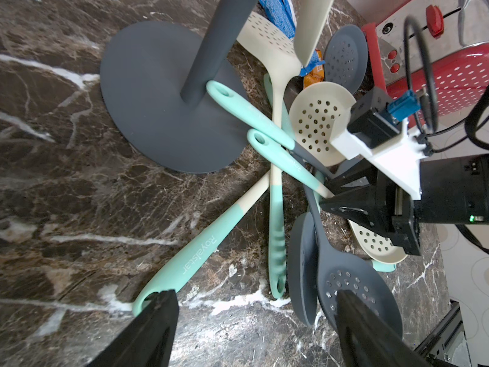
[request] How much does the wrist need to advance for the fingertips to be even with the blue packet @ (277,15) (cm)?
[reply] 29 cm.
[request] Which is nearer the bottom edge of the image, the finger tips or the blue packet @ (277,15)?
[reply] The finger tips.
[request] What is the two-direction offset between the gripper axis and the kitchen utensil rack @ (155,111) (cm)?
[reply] Left by 9 cm and up by 6 cm.
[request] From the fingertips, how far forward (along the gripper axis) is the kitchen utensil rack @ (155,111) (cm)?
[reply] 12 cm.
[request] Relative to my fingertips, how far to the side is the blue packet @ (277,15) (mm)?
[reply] Right by 31 mm.
